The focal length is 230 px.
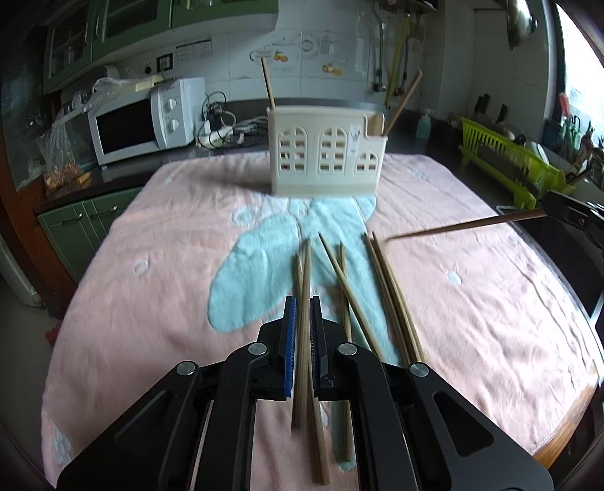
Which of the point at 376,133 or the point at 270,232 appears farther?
the point at 376,133

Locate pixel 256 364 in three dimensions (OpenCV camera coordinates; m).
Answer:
(-0.016, 0.041, 0.070)

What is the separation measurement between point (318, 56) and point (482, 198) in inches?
35.75

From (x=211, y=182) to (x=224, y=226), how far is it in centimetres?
16.2

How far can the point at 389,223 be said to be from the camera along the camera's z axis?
0.334m

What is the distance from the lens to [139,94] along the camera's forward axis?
1.668ft

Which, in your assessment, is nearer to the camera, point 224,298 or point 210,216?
point 224,298

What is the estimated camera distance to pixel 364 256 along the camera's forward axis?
277 millimetres

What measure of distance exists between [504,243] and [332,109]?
0.394m

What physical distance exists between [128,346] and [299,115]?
0.355m

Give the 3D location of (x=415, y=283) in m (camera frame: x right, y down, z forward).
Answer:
(0.128, 0.046, 0.245)

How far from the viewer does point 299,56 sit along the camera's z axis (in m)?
0.805

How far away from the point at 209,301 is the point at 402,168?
51.8cm

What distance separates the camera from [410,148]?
2.476 ft

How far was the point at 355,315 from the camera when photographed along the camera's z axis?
0.213 m

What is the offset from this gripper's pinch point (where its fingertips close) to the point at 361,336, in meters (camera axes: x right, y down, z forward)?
(0.052, 0.049, 0.066)

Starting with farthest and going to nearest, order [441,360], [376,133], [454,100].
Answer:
[454,100] → [376,133] → [441,360]

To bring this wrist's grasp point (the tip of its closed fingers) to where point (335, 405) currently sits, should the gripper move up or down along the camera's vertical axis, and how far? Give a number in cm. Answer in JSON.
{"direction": "down", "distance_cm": 9.1}

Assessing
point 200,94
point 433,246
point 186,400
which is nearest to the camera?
point 186,400

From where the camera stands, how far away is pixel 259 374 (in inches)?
2.67

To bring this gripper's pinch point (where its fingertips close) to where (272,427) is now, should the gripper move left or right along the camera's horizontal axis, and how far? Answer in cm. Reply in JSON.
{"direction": "left", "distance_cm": 2.4}

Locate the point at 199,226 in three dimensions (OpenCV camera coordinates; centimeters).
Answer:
(-15.0, -2.5, 30.9)

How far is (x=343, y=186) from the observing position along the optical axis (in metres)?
0.379

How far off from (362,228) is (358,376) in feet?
0.895

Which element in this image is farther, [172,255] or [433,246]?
[433,246]

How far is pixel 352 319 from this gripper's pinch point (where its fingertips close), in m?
0.099

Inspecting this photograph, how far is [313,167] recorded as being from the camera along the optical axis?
0.351m
